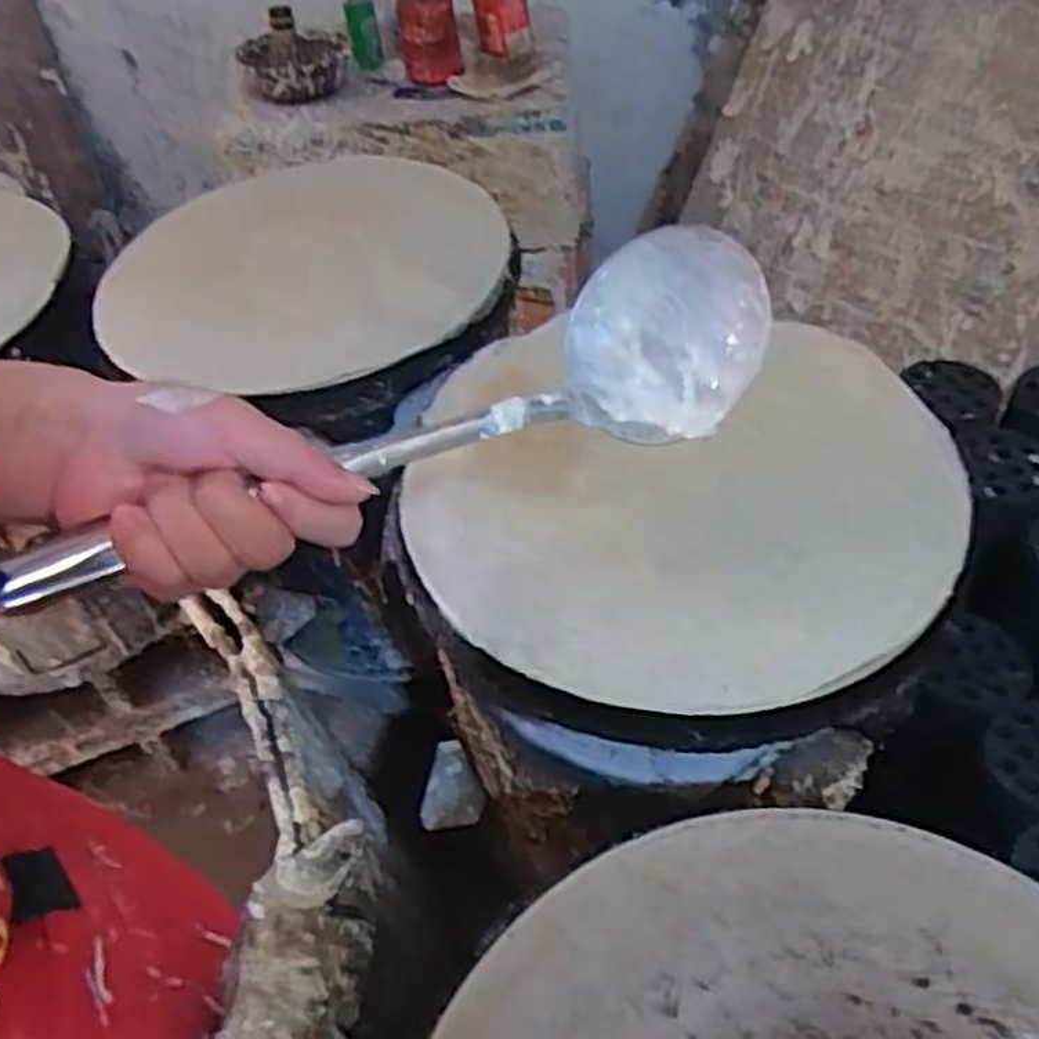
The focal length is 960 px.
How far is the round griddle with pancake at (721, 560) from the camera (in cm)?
67.6
